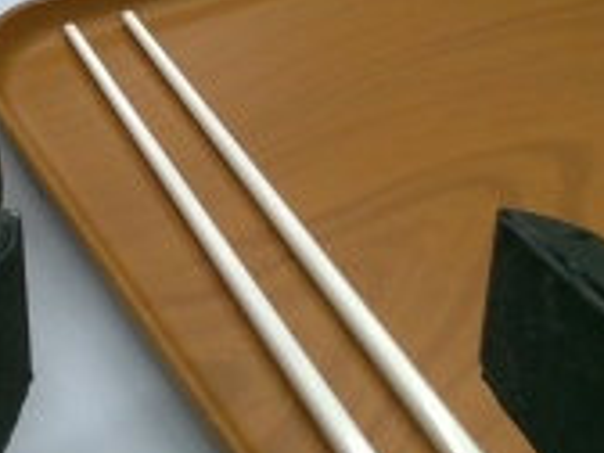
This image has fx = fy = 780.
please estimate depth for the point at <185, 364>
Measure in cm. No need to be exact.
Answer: 17cm
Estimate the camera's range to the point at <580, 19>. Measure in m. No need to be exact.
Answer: 0.31m
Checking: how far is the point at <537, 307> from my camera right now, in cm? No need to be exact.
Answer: 9cm
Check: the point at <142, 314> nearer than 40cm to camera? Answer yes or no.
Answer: yes
